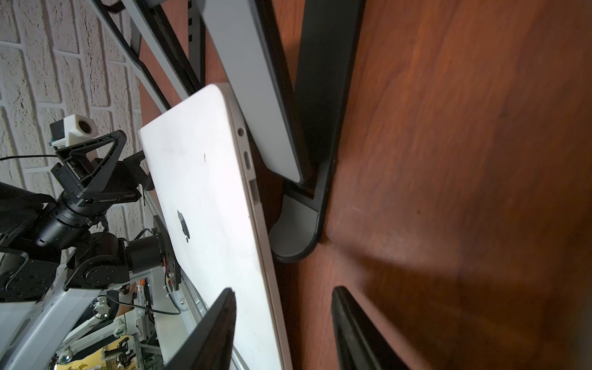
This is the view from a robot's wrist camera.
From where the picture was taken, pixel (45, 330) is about 35.3 centimeters away.
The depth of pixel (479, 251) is 6.8 centimeters.
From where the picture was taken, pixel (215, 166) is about 12.1 centimeters away.
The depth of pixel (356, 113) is 9.5 centimeters.
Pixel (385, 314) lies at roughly 9.4 centimeters from the camera.
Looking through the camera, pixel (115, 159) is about 27.7 centimeters away.
